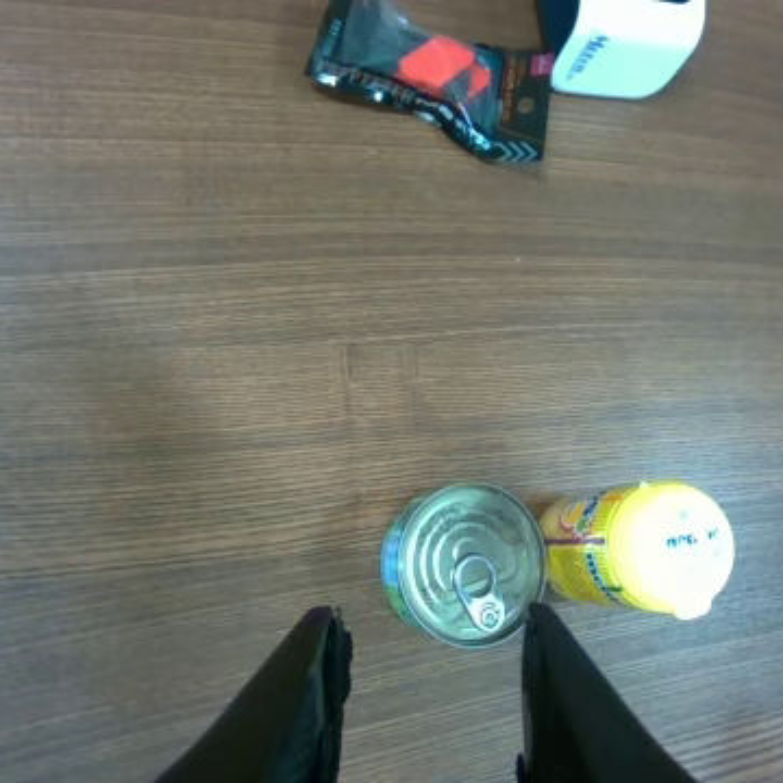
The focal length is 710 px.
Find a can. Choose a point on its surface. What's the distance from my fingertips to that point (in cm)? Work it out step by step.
Where the fingertips would meet: at (427, 642), depth ≈ 9.5 cm
Can: at (464, 544), depth ≈ 32.5 cm
Forward = object depth - fingertip depth = 32.5 - 9.5 = 23.0 cm
Right of the fingertips ≈ 1.5 cm
Down from the fingertips ≈ 3.6 cm
Distance = sqrt(forward^2 + right^2 + down^2) = sqrt(23.0^2 + 1.5^2 + 3.6^2) = 23.3 cm
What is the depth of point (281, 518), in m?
0.334
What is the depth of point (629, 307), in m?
0.432
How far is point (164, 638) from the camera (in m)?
0.306
